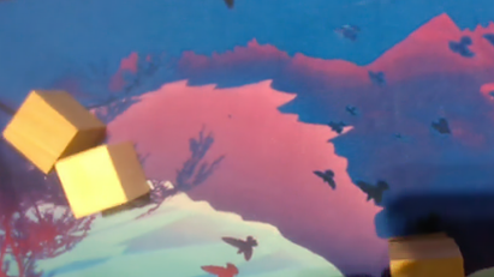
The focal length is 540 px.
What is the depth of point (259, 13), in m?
0.28
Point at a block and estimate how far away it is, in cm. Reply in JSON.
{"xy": [52, 130], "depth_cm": 27.2}
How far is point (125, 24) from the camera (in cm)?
29.0
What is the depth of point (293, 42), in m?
0.28
